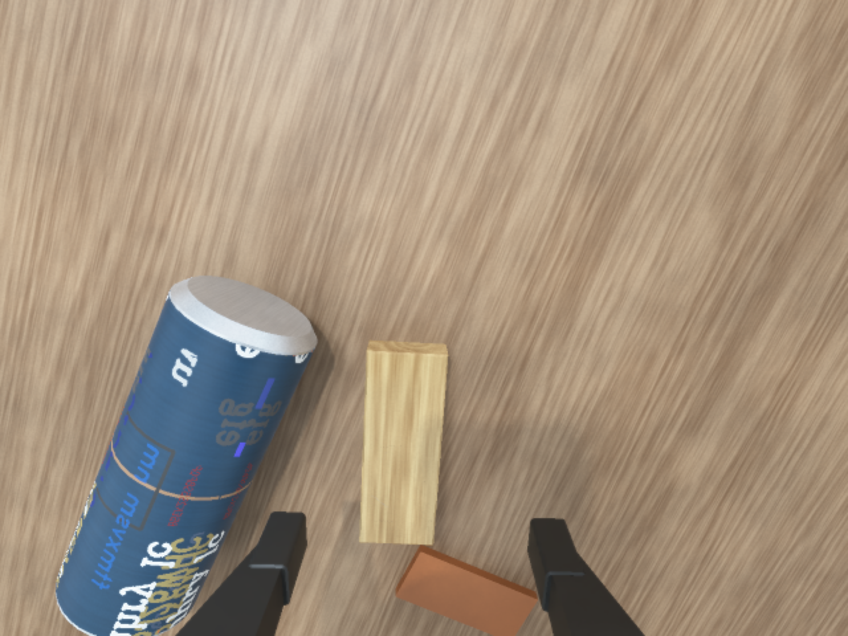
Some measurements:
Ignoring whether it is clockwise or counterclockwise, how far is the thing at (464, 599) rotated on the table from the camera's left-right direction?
Approximately 26 degrees
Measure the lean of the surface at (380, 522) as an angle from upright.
Approximately 90 degrees
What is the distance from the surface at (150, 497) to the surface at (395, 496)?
Approximately 9.2 cm
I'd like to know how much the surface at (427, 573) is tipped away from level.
Approximately 0 degrees
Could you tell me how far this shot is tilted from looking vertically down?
Approximately 14 degrees
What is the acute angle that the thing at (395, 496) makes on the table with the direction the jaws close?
Approximately 88 degrees
